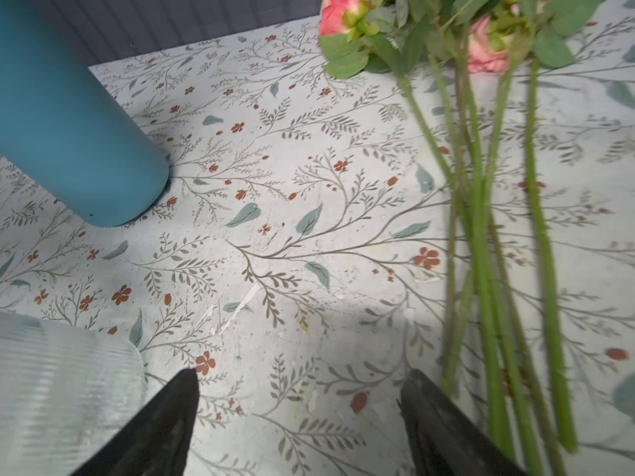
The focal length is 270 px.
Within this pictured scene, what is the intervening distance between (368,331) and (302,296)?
0.049m

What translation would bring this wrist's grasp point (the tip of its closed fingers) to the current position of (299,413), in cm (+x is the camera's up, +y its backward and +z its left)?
(-4.5, -5.8, 0.3)

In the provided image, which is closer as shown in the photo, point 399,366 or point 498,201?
point 399,366

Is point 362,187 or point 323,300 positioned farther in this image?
point 362,187

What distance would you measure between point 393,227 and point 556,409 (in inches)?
4.74

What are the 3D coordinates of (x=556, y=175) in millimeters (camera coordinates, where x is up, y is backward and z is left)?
(41, -197, -166)

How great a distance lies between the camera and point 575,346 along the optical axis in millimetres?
147

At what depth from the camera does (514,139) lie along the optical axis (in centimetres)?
21.9

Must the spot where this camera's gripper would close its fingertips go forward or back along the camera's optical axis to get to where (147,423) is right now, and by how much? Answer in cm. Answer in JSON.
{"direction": "back", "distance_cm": 2.8}

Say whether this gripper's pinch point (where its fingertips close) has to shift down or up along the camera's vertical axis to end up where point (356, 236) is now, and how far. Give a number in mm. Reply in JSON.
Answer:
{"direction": "up", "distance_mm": 50}

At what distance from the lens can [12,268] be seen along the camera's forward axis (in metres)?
0.259

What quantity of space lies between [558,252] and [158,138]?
40.4cm

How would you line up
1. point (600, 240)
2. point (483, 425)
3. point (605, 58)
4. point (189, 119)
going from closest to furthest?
point (483, 425)
point (600, 240)
point (605, 58)
point (189, 119)

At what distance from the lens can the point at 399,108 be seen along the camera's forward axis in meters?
0.264

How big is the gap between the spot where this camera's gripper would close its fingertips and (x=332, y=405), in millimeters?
71

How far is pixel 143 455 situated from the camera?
63mm

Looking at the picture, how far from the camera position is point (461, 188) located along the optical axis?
0.666 feet

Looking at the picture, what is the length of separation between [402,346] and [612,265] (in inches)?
4.92

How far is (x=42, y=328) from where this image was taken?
0.426 ft

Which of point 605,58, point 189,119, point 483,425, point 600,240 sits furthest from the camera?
point 189,119

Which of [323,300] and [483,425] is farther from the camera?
[323,300]

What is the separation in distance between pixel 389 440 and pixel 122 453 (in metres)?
0.126

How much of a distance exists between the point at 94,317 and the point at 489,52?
407 millimetres

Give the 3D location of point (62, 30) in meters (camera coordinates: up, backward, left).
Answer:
(0.405, -0.509, 0.530)

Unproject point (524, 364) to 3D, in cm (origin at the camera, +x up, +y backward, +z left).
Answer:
(-6.0, -14.4, -10.5)

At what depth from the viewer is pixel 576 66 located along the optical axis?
0.246 meters

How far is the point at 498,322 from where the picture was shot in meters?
0.155
